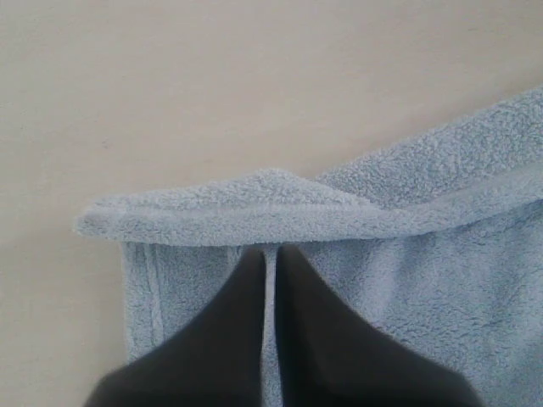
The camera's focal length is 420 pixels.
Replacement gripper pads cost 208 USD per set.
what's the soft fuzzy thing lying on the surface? a light blue towel
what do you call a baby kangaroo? a joey
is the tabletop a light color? yes, light beige
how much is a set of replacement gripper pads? 208 USD
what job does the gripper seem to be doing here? It looks like it's folding a towel.
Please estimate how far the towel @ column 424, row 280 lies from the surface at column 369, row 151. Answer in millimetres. ~79 mm
